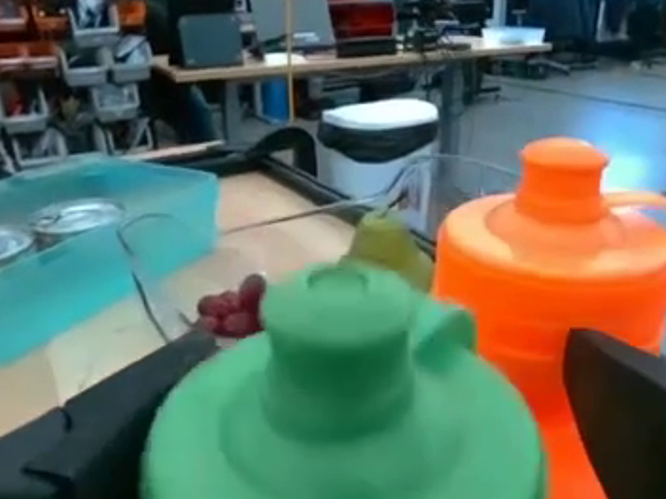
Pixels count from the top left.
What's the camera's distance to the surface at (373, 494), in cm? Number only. 6.5
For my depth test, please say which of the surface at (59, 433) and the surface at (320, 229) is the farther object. surface at (320, 229)
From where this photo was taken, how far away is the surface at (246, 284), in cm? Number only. 37.4
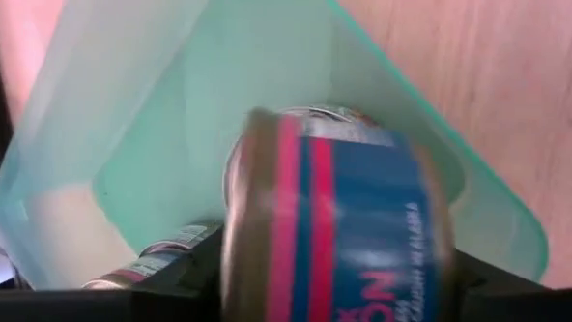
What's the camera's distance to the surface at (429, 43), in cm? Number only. 13.8
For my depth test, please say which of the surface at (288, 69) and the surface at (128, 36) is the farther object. surface at (128, 36)
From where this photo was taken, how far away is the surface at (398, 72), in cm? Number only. 14.5
